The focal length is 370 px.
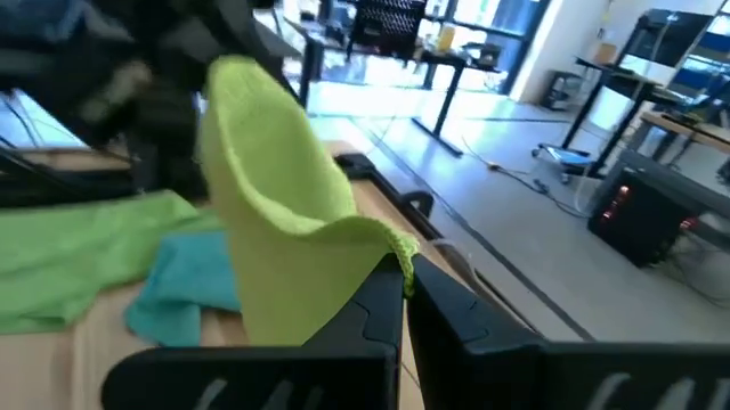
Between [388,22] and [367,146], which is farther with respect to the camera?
[367,146]

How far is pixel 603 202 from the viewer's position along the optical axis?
308.2cm

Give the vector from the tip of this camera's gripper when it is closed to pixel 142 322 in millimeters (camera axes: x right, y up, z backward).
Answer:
(-253, -107, -284)

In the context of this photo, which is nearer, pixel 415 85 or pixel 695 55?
pixel 695 55

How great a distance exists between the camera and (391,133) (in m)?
3.836

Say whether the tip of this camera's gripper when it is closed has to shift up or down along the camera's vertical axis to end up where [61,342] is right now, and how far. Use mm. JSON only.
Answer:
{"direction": "down", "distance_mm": 115}

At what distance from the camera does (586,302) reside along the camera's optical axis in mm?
2279

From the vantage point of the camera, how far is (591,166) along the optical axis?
403.4 centimetres

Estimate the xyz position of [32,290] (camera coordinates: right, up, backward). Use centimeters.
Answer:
(-35.8, -9.1, -39.1)

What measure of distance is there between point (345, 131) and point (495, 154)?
1696mm

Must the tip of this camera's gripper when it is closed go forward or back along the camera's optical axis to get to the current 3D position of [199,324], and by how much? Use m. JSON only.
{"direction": "forward", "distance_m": 0.296}

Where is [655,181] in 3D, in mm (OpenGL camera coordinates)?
(2137, 182, -2726)

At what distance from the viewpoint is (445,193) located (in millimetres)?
3039

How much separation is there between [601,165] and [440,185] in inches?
81.23

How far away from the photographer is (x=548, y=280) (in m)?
2.367

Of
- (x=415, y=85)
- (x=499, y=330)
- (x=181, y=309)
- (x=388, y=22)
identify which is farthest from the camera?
(x=415, y=85)

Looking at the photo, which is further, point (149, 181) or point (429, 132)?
point (429, 132)

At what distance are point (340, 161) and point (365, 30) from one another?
2.000 m

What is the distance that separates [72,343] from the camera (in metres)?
0.362

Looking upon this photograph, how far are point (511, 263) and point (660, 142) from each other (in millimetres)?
1998

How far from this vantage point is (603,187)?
3.143 meters

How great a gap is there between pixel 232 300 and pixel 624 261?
10.554 feet

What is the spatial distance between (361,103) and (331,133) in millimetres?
1041

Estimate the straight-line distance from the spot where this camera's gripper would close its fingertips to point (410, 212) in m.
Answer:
0.611

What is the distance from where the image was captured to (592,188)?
390.7cm

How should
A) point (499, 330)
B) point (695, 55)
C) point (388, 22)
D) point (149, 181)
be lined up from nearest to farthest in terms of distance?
point (499, 330)
point (149, 181)
point (388, 22)
point (695, 55)

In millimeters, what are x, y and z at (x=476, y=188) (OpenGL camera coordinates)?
(955, 155, -3263)
